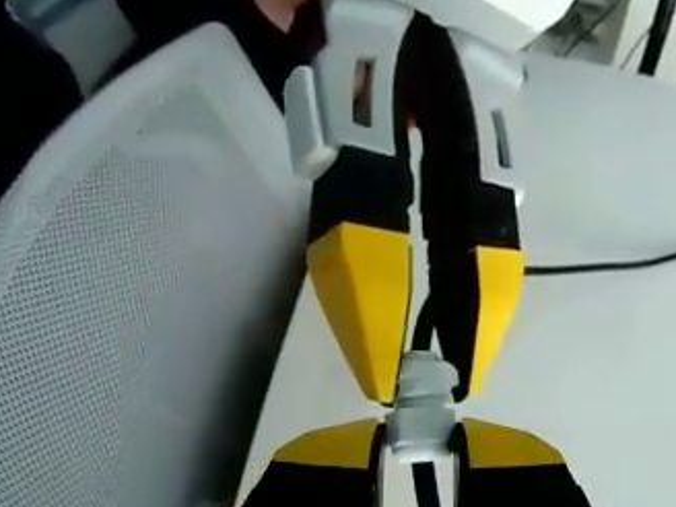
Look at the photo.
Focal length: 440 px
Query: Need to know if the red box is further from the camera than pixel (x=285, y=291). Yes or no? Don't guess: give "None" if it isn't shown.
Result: None
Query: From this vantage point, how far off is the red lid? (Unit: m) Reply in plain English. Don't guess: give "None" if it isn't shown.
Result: None
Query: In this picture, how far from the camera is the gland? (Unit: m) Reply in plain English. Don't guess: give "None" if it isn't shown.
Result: The image puts the gland at a depth of 0.111 m.
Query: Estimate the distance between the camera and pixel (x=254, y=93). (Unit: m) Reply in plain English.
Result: The image puts pixel (x=254, y=93) at a depth of 0.328 m.
